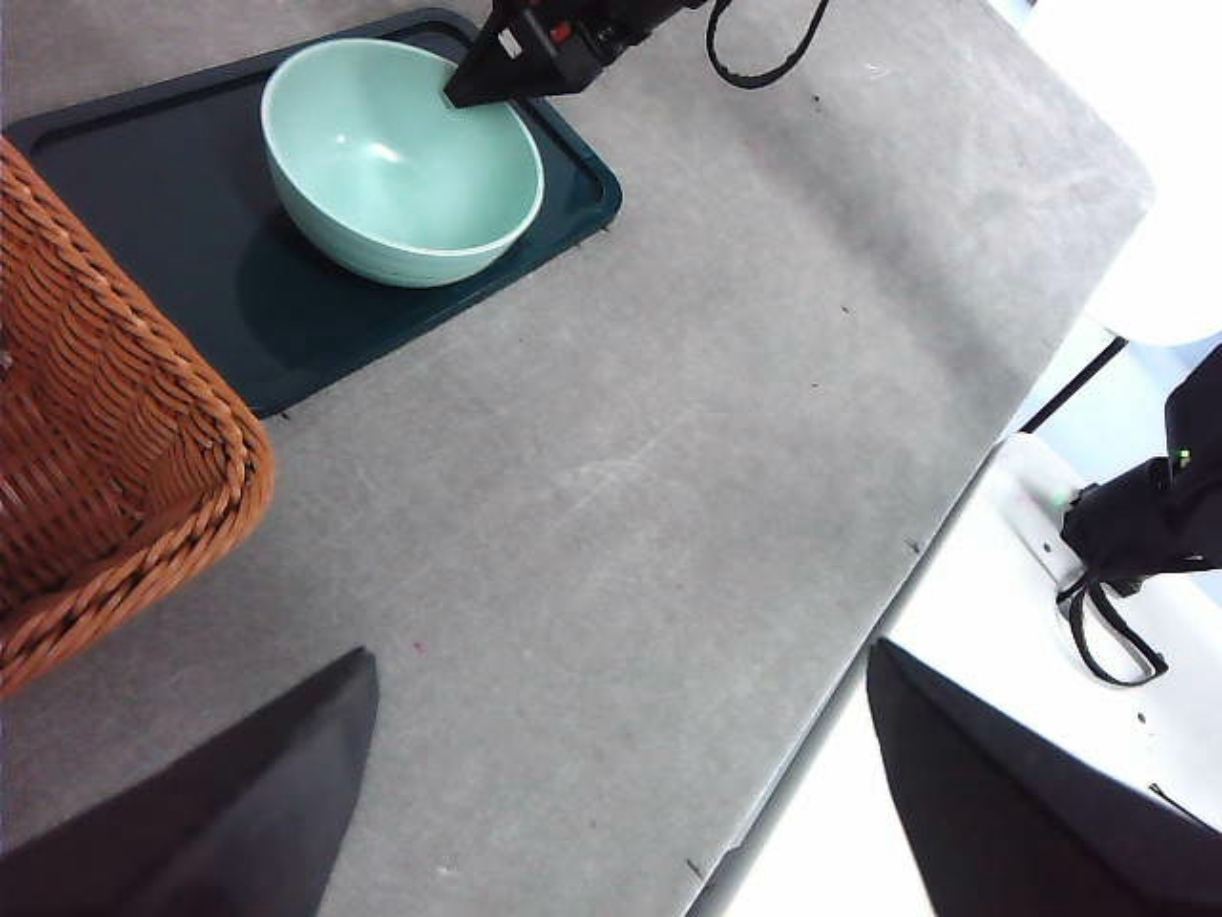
> Is the pale teal bowl seen at (409,186) broader than 94 millimetres?
yes
> Answer down or up: on screen, which way is the brown wicker basket seen at (134,457) from the pale teal bowl seen at (409,186)?
down
> Imagine someone sliding the pale teal bowl seen at (409,186) over to the brown wicker basket seen at (134,457). Right or left, in the image?
left
